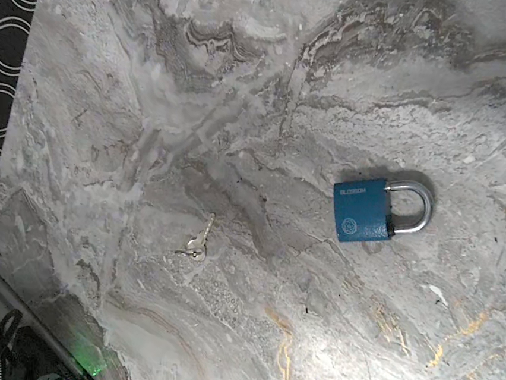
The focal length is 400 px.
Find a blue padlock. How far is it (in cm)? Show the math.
Location: (360, 197)
Endpoints: (382, 179), (384, 240)
Apparent size = sqrt((384 - 382)^2 + (240 - 179)^2) = 61 px
Actual size: about 3.6 cm
Depth = focal length * actual size / apparent size = 400 * 3.6 / 61 = 23.6 cm
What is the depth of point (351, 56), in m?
0.276
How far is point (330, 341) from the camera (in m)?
0.281
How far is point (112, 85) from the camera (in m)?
0.396
